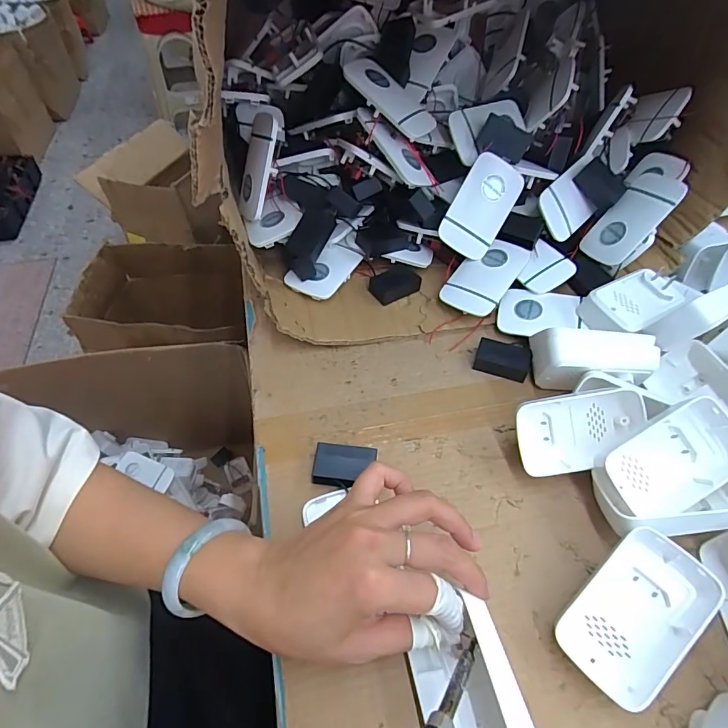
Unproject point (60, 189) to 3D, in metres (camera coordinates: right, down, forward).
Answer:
(-1.305, -0.750, 1.933)

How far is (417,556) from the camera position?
0.808 feet

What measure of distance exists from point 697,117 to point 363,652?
568mm

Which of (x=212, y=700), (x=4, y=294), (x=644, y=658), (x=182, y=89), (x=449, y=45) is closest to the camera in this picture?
(x=644, y=658)

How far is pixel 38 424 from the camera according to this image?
297 millimetres

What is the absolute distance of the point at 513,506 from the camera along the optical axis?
0.349 m

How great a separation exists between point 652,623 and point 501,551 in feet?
0.320

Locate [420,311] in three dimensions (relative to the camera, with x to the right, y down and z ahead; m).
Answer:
(0.059, -0.055, 0.470)

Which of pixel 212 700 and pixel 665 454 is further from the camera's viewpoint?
pixel 212 700

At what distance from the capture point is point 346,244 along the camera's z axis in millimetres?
490

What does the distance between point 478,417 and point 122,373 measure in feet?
2.738

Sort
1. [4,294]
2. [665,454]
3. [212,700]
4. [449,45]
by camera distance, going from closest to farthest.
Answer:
1. [665,454]
2. [212,700]
3. [449,45]
4. [4,294]

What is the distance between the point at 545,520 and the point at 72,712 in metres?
0.312

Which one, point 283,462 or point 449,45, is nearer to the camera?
point 283,462

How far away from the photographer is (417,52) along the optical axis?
482 mm

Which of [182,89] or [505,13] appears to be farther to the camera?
[182,89]

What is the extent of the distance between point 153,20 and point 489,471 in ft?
8.086

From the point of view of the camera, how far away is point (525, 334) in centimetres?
44.4

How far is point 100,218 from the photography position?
1.781 meters

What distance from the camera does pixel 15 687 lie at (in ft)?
0.635

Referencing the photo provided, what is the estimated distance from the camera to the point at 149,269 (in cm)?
122.9

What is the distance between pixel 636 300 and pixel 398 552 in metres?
0.336

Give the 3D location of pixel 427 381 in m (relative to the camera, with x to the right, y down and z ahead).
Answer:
(0.060, 0.016, 0.421)
